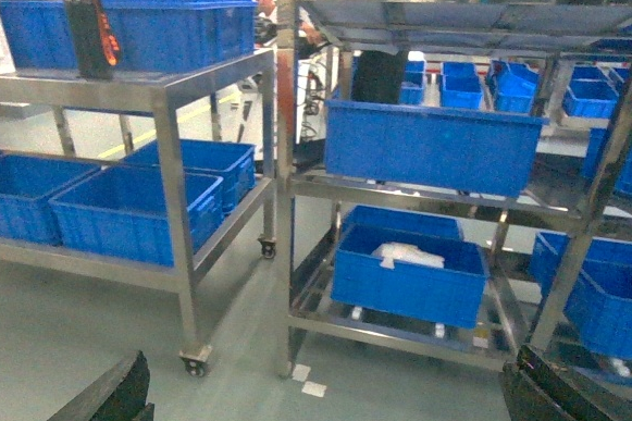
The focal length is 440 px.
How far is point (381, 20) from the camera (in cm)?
101.1
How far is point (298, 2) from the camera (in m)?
0.884
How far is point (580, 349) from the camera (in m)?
1.406
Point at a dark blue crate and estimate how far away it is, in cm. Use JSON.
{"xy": [444, 295], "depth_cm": 122.6}
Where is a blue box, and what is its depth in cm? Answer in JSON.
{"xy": [113, 215], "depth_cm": 124.3}
